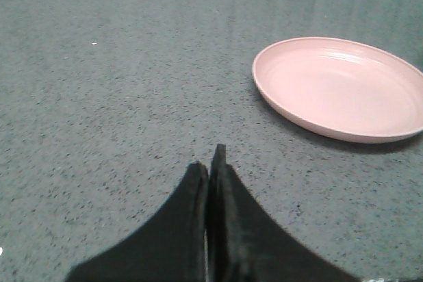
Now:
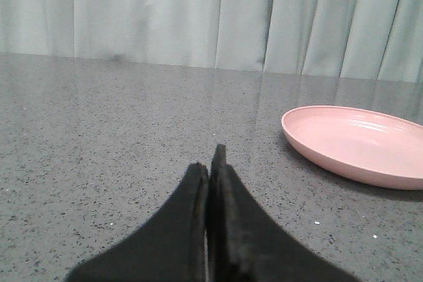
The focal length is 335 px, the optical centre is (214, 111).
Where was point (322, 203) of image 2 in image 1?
[292, 166]
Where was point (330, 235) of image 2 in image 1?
[298, 206]
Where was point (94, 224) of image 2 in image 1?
[66, 224]
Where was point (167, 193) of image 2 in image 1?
[139, 173]
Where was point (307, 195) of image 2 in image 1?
[278, 158]
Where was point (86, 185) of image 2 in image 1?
[52, 174]
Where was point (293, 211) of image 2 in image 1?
[263, 180]
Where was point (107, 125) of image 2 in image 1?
[66, 85]
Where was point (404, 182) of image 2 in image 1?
[372, 138]
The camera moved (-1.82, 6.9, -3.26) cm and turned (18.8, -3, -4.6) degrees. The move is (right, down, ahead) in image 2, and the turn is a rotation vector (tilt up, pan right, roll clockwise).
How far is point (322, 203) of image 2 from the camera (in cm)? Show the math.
Match in image 1: (292, 166)
Lens distortion: small
Without the rotation = (292, 166) rotated by (-18.8, 3, 4.6) degrees = (312, 300)
Parallax in y = 300 - 203 = 97 px
Pixels from centre = 300 - 111 = 189 px
Depth = (focal length * move down - pixels from centre * move ahead) / parallax = (335 * 6.9 - 189 * (-3.26)) / 97 = (2311.5 - (-616.14)) / 97 = 2927.64 / 97 = 30.2 cm
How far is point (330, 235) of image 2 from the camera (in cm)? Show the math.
Match in image 1: (298, 206)
Lens distortion: small
Without the rotation = (298, 206) rotated by (-18.8, 3, 4.6) degrees = (319, 354)
Parallax in y = 354 - 235 = 119 px
Pixels from centre = 354 - 111 = 243 px
Depth = (focal length * move down - pixels from centre * move ahead) / parallax = (335 * 6.9 - 243 * (-3.26)) / 119 = (2311.5 - (-792.18)) / 119 = 3103.68 / 119 = 26.1 cm
